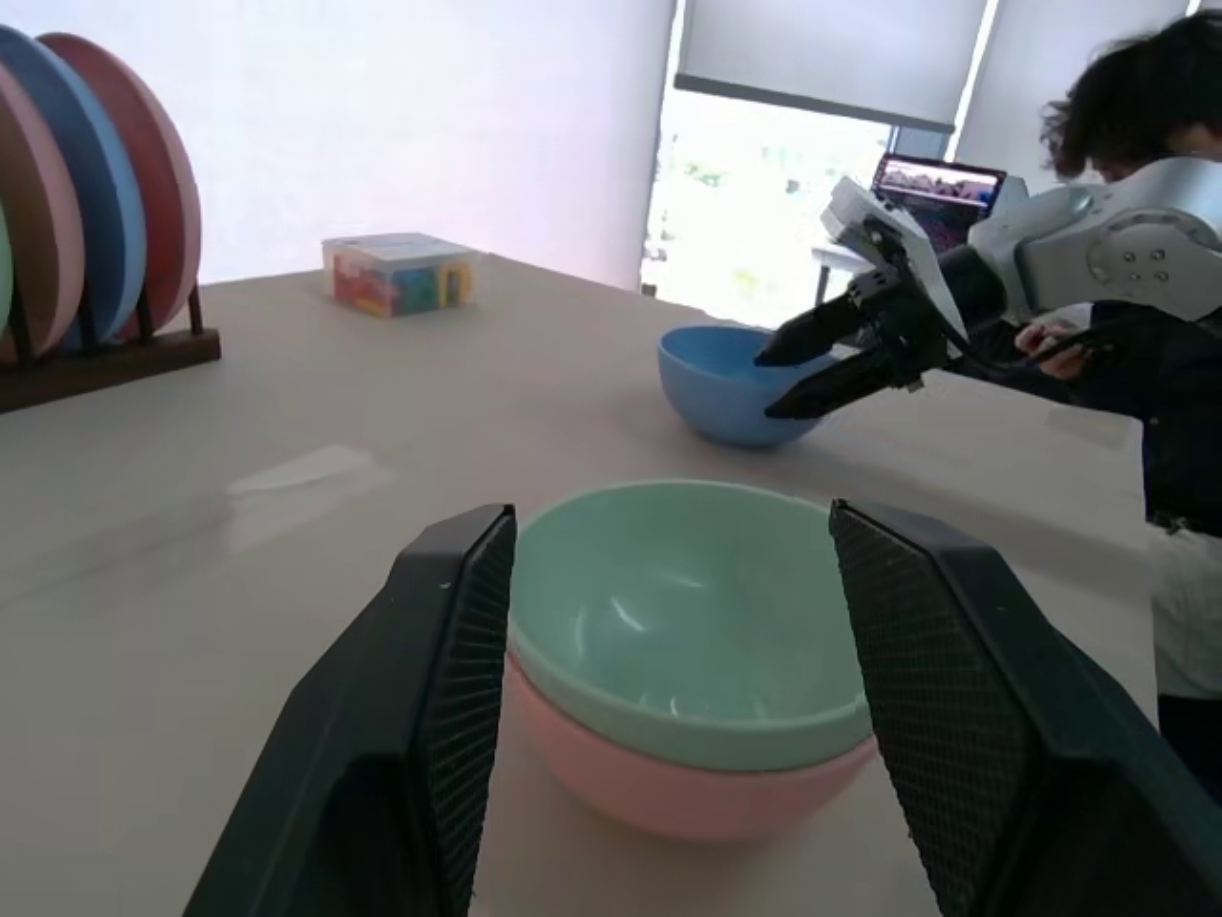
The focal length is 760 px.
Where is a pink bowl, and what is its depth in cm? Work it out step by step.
Position in the image: (659, 797)
Edges: (530, 734), (829, 800)
Apparent span = √((829 − 530)² + (800 − 734)²) = 306 px
Actual span ≈ 8.2 cm
Depth = focal length × actual span ÷ apparent span = 760 × 8.2 ÷ 306 = 20.4 cm
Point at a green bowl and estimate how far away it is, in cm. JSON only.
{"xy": [680, 616], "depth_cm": 28.9}
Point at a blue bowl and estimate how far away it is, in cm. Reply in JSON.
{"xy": [715, 386], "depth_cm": 48.5}
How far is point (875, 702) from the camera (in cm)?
8.9
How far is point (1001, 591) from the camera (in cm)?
7.0
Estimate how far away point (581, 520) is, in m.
0.28
